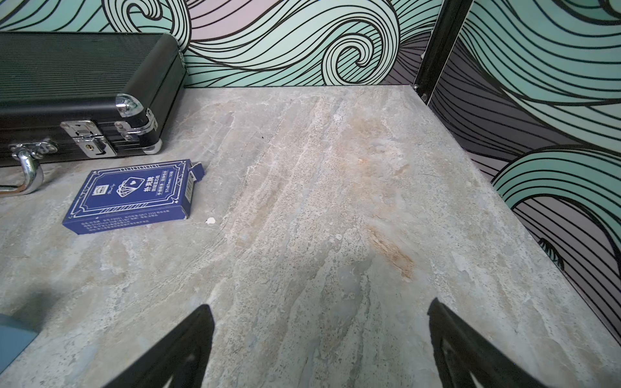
In this wrist-cam shot, is the navy card box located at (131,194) right of the fingers?
(1) Yes
(2) No
2
Please estimate how far the navy card box lies ahead of the gripper tips along its pointing axis.
(1) 113 millimetres
(2) 158 millimetres
1
